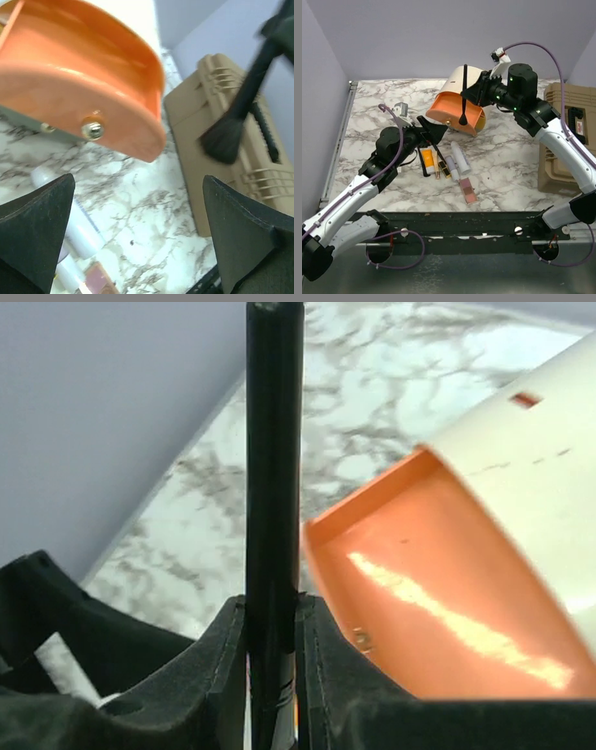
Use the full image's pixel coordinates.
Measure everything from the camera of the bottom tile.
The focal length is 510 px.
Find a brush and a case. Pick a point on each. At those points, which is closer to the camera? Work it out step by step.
Brush: pixel (273, 422), depth ≈ 10.4 cm
Case: pixel (557, 487), depth ≈ 24.1 cm
Compare the depths: 10.4 < 24.1
Closer: brush
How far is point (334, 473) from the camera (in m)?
0.625
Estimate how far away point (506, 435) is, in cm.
26.9
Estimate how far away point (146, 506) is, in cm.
75.2
